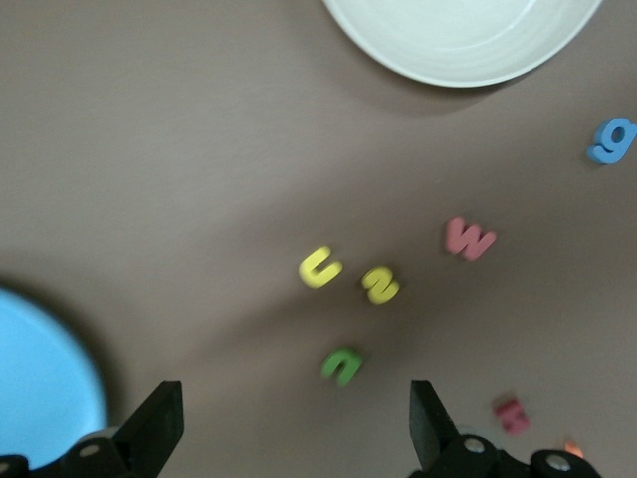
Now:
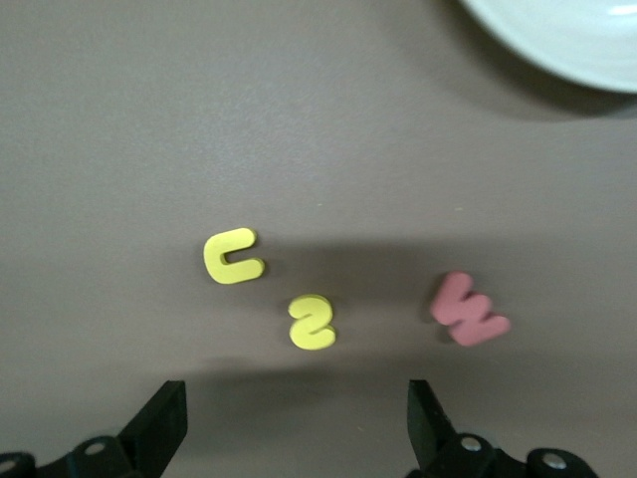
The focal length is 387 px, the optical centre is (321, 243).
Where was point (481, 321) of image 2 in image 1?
[478, 240]
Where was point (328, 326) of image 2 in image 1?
[392, 281]
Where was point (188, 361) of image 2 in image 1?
[317, 340]
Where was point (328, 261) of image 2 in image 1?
[375, 245]
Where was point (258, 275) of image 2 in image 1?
[339, 271]
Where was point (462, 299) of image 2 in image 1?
[462, 232]
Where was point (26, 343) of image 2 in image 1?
[218, 372]
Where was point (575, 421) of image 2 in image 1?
[559, 273]
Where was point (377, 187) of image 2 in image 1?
[385, 189]
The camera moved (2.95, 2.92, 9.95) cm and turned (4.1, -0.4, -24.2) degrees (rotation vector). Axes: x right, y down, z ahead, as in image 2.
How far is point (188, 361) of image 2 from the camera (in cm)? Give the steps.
In image 1: (317, 340)
Lens distortion: small
With the camera's turn undone = (317, 340) rotated by (-4.1, 0.4, 24.2) degrees = (274, 359)
Disparity in x = 274 - 188 = 86 px
Pixels from centre = 274 - 321 = -47 px
Depth = (focal length * move right - pixels from centre * move ahead) / disparity = (387 * 2.95 - (-47) * 9.95) / 86 = (1141.65 - (-467.65)) / 86 = 1609.3 / 86 = 18.7 cm
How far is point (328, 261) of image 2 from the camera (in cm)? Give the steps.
In image 1: (375, 245)
Lens distortion: small
With the camera's turn undone = (375, 245) rotated by (-4.1, 0.4, 24.2) degrees = (367, 295)
Disparity in x = 367 - 328 = 39 px
Pixels from centre = 367 - 321 = 46 px
Depth = (focal length * move right - pixels from centre * move ahead) / disparity = (387 * 2.95 - 46 * 9.95) / 39 = (1141.65 - 457.7) / 39 = 683.95 / 39 = 17.5 cm
